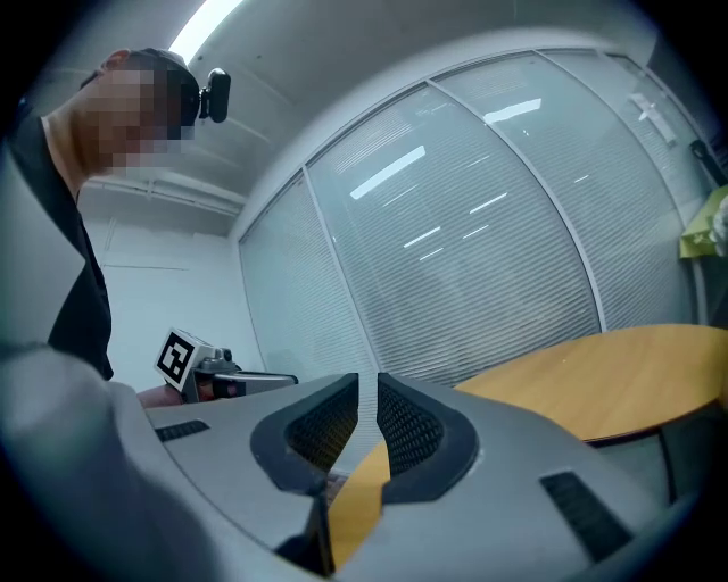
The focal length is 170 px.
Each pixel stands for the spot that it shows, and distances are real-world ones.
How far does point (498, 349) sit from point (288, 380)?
795 mm

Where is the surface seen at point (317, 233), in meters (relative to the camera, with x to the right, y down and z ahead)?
(-0.302, -0.370, 1.057)

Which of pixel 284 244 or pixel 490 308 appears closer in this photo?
pixel 490 308

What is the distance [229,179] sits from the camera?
5.506 feet

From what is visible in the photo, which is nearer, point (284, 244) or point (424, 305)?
point (424, 305)

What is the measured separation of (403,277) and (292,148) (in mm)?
1521

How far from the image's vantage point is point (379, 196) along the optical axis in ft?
2.848

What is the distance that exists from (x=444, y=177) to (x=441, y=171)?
0.140 ft

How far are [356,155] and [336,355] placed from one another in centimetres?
126.5

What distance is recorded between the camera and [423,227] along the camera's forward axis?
765mm

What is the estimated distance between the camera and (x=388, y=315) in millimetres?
852

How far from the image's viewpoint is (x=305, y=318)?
110.2cm

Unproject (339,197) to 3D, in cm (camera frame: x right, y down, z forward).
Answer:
(-15.7, -58.4, 98.8)

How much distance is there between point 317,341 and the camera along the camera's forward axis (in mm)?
1054

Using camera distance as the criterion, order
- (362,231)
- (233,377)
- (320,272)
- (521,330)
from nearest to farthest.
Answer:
(233,377) < (521,330) < (362,231) < (320,272)

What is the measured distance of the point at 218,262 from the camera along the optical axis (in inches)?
60.27

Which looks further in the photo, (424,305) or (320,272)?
(320,272)

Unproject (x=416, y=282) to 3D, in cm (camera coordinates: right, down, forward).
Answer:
(24.3, -4.0, 78.6)

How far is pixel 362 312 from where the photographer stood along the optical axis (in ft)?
3.009

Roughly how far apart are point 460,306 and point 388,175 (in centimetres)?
77.3

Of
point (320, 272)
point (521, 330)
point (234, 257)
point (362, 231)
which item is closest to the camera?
point (521, 330)

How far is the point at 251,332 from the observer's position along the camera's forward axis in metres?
1.396

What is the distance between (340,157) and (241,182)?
1545 mm
